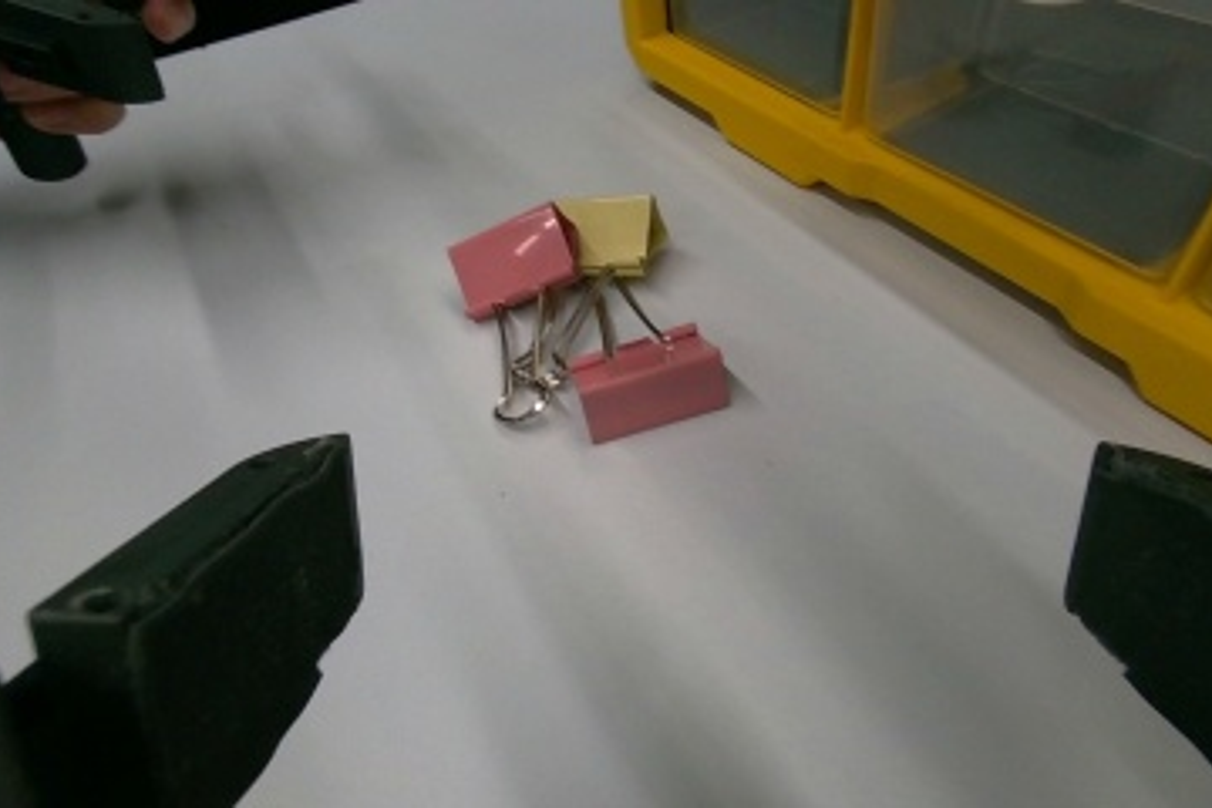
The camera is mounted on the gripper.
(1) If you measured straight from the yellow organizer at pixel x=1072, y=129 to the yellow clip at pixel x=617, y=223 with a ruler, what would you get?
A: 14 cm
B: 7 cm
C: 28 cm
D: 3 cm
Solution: A
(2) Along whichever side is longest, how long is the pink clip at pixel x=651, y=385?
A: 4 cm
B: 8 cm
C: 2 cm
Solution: A
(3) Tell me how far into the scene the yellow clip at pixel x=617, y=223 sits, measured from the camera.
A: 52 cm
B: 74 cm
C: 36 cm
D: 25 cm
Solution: D
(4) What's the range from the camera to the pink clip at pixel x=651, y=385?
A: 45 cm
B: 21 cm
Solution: B
